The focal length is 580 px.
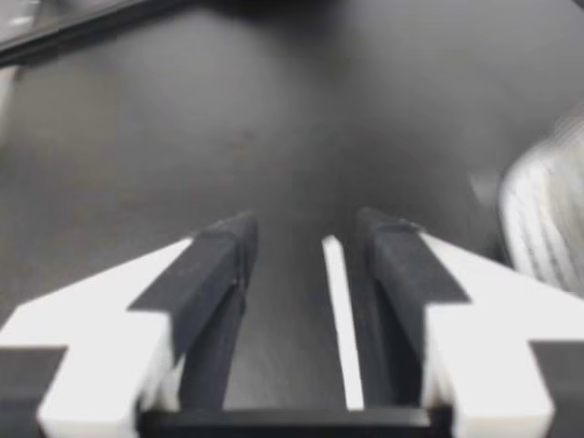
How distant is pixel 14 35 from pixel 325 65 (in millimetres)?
407

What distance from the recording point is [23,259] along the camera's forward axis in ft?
1.51

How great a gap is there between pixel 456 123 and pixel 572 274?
15.9 cm

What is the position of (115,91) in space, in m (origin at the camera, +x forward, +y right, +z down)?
(0.568, -0.170, -0.133)

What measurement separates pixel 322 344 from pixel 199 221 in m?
0.14

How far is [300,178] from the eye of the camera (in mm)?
433

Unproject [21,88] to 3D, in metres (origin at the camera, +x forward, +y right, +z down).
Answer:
(0.621, -0.287, -0.149)

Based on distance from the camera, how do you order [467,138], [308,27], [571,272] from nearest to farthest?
[571,272], [467,138], [308,27]

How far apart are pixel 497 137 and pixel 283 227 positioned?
161mm

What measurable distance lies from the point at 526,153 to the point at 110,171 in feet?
1.08

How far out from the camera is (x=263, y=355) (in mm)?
354

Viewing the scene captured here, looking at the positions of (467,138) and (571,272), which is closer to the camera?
(571,272)

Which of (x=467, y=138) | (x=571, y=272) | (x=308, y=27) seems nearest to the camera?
(x=571, y=272)

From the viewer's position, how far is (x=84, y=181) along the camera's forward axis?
0.50 m

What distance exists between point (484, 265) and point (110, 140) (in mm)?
486

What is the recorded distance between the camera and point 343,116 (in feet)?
1.50

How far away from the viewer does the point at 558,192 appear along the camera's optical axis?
324mm

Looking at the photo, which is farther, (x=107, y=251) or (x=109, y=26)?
(x=109, y=26)

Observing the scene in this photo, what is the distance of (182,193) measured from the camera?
456 millimetres

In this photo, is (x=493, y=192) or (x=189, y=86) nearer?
(x=493, y=192)

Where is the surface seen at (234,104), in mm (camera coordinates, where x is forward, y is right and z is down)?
(504, -47, -107)

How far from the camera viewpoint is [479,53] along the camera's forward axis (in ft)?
1.48

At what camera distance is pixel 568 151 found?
337 mm
